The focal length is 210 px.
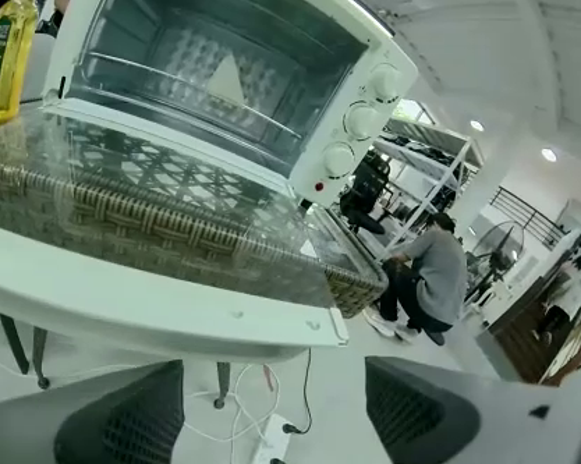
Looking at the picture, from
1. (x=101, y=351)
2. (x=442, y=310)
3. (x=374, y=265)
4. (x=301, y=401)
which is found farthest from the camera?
(x=442, y=310)

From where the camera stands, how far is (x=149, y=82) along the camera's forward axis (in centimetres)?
34.1

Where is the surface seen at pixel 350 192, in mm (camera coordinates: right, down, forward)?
(716, -473, 2484)

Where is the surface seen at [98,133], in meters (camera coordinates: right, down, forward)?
(-0.181, -0.101, 0.150)

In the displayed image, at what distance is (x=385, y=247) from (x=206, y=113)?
2774 millimetres

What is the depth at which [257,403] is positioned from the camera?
1.805ft

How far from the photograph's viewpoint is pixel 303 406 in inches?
24.37

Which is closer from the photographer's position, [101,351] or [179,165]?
[179,165]

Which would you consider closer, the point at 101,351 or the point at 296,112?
the point at 296,112

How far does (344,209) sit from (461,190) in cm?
160.4

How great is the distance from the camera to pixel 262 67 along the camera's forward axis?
0.390 metres

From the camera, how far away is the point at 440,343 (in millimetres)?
1812

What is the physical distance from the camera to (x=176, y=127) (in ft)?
0.763

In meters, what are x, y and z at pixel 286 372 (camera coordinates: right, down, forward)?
(-0.012, 0.556, 0.722)

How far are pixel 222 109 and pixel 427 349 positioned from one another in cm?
226.7

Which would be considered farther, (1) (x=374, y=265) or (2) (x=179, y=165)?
(1) (x=374, y=265)

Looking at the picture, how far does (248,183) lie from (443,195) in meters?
4.091

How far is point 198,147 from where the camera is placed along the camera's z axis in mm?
227

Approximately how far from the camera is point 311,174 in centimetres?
28.9

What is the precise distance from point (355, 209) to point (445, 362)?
1936 millimetres

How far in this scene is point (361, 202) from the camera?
2.622 m

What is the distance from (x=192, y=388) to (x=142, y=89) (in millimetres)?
791

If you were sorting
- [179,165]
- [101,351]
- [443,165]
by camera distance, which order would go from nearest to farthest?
[179,165] < [101,351] < [443,165]
